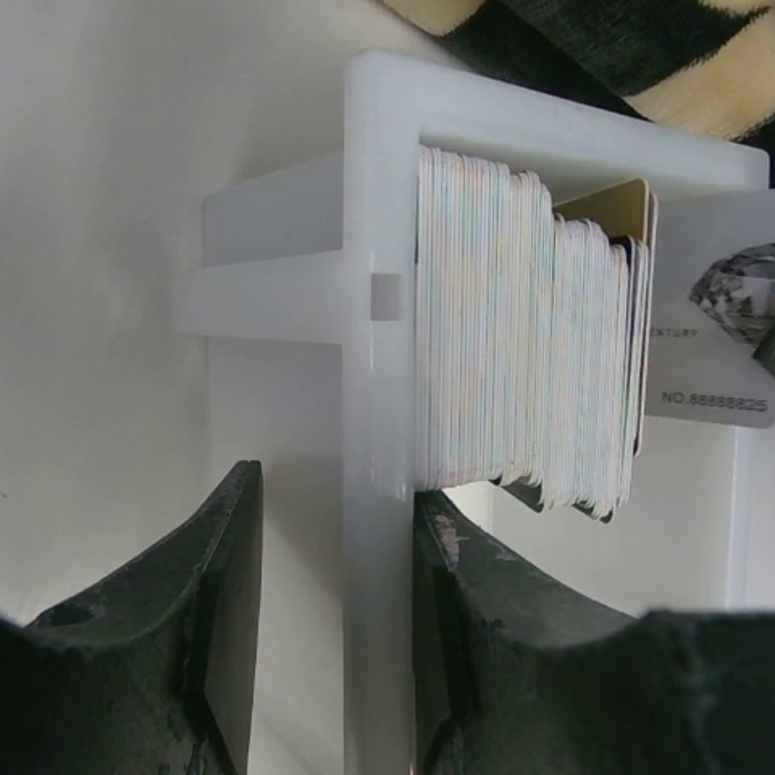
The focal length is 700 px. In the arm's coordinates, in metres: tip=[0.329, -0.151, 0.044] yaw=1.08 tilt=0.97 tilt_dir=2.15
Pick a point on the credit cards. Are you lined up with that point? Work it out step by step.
Credit cards: at (517, 356)
Spot straight below the gripper: (249, 454)
Gap right in the picture ~ 0.009 m
Gap up in the picture ~ 0.026 m
Picture right, in the arm's axes = (cos(yaw), sin(yaw)) = (cos(1.08), sin(1.08)) = (0.471, 0.882)
Picture up, in the arm's axes = (-sin(yaw), cos(yaw)) = (-0.882, 0.471)
Move = gap right * picture right + gap up * picture up = 0.009 * (0.471, 0.882) + 0.026 * (-0.882, 0.471) = (-0.019, 0.020) m
New position = tip + move = (0.329, -0.151) + (-0.019, 0.020) = (0.310, -0.131) m
Length of the move = sqrt((-0.019)**2 + 0.020**2) = 0.028 m
Lined up (within 0.02 m)? 0.028 >= 0.02, so no
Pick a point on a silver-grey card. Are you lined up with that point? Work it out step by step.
Silver-grey card: at (717, 347)
Spot straight below the gripper: (249, 454)
Gap right in the picture ~ 0.084 m
Gap up in the picture ~ 0.027 m
Picture right, in the arm's axes = (cos(yaw), sin(yaw)) = (cos(1.08), sin(1.08)) = (0.471, 0.882)
Picture up, in the arm's axes = (-sin(yaw), cos(yaw)) = (-0.882, 0.471)
Move = gap right * picture right + gap up * picture up = 0.084 * (0.471, 0.882) + 0.027 * (-0.882, 0.471) = (0.016, 0.087) m
New position = tip + move = (0.329, -0.151) + (0.016, 0.087) = (0.345, -0.064) m
Length of the move = sqrt(0.016**2 + 0.087**2) = 0.088 m
Lined up (within 0.02 m)? 0.088 >= 0.02, so no
